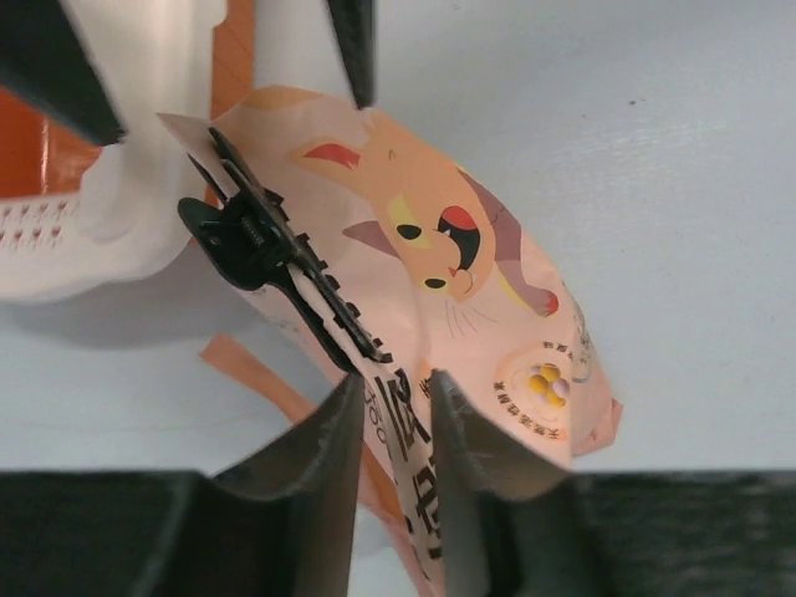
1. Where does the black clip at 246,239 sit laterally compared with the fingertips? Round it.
About 4cm to the left.
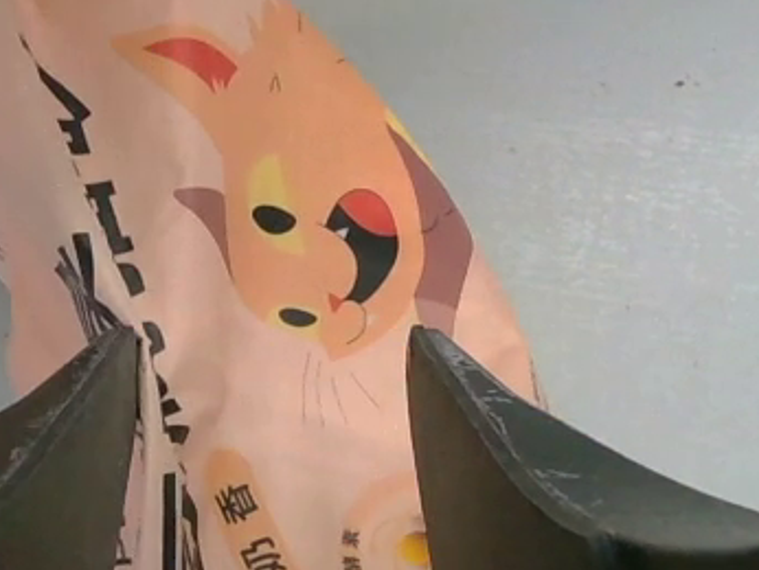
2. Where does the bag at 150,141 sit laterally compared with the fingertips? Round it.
About 3cm to the left.
